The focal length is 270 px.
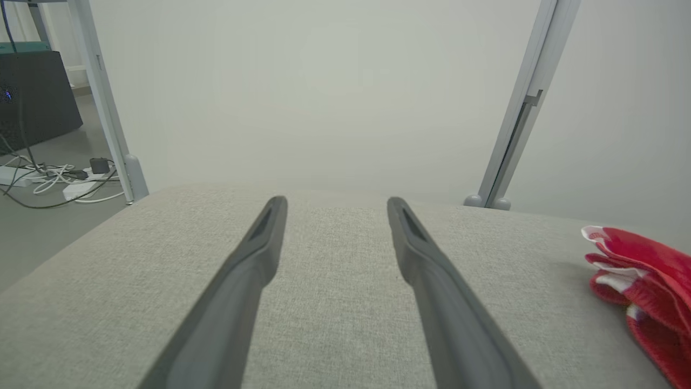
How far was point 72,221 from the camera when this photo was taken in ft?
2.821

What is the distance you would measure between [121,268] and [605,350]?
408 mm

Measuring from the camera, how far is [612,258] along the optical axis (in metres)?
0.210

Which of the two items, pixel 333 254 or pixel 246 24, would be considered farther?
pixel 246 24

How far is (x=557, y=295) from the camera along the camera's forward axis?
22.8 centimetres

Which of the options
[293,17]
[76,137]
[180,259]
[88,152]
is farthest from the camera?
[76,137]

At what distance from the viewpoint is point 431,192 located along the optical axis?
26.84 inches

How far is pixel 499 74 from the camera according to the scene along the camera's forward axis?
538mm

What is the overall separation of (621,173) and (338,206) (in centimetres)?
69.3

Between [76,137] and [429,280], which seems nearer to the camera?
[429,280]

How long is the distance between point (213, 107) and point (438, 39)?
541mm

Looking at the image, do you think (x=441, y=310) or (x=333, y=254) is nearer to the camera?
(x=441, y=310)

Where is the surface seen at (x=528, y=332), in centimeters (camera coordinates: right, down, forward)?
(14.0, 11.1, 19.6)

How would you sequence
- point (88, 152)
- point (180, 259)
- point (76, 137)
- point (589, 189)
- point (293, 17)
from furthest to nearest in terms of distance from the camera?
point (76, 137) > point (88, 152) > point (589, 189) > point (293, 17) > point (180, 259)

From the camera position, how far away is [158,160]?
29.81 inches

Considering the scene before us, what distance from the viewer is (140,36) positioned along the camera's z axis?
598 millimetres

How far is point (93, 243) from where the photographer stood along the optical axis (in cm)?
27.8

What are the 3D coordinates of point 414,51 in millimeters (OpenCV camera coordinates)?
(142, -278, 540)

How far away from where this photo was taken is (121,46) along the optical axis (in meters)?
0.615

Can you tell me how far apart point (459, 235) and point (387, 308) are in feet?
0.470

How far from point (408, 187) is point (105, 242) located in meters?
0.589

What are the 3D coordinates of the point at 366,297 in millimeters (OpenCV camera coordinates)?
(18, 93, 221)

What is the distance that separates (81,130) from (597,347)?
2.243m
